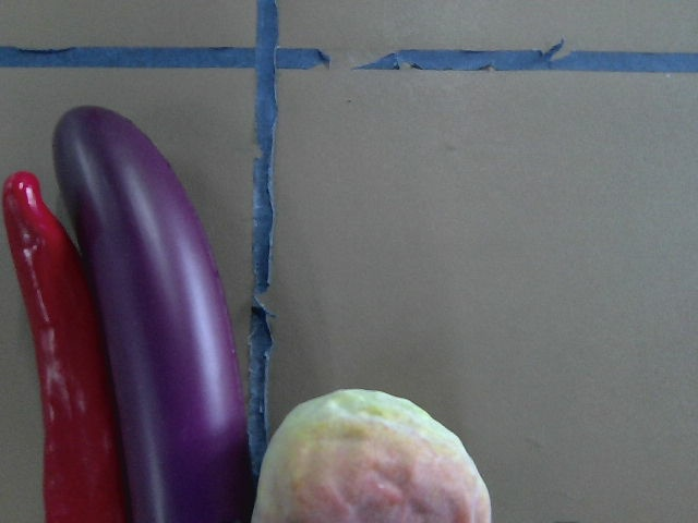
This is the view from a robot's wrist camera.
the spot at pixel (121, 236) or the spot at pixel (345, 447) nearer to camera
the spot at pixel (345, 447)
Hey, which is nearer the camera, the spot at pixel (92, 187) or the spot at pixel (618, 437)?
The closer one is the spot at pixel (92, 187).
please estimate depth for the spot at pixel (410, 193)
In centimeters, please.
Somewhere near 21.7 cm.
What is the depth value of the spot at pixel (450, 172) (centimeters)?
21.9 cm or so.
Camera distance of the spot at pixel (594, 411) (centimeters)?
The depth is 20.3 cm.
